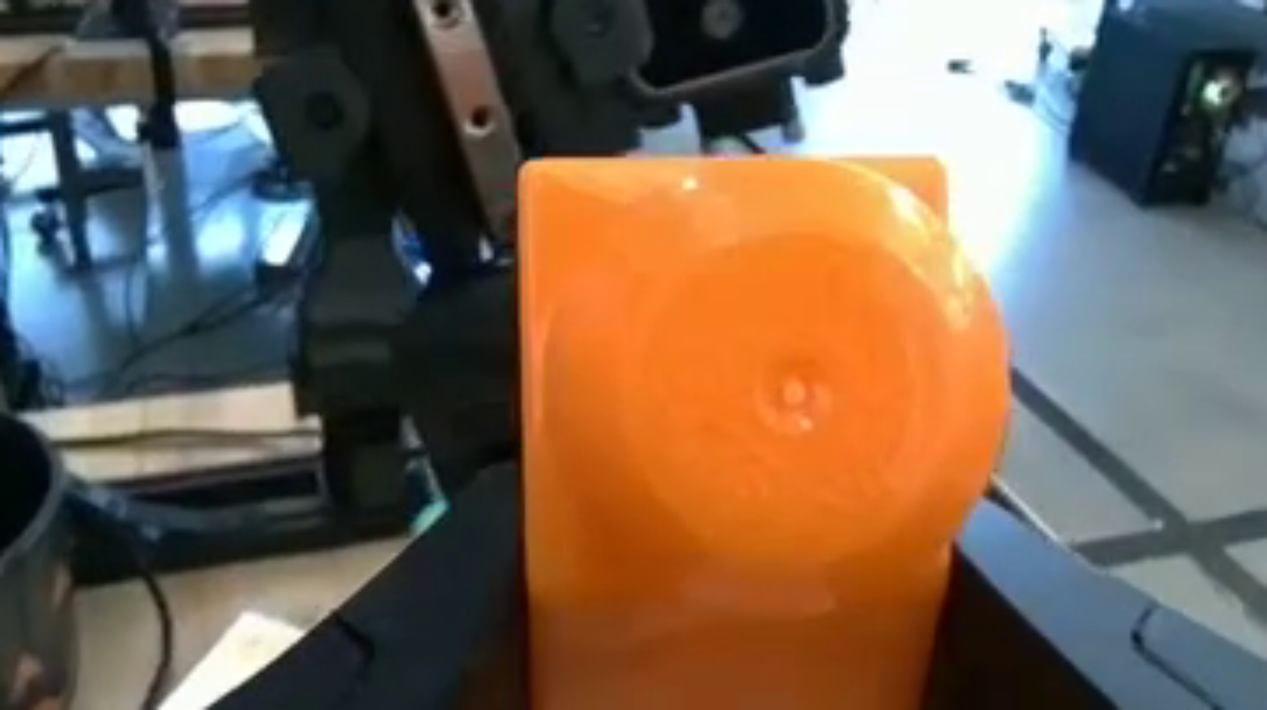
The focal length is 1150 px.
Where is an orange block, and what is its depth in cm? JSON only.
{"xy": [761, 393], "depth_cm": 6.5}
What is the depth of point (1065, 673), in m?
0.07
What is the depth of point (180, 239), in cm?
273.7
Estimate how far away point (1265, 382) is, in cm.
262.3
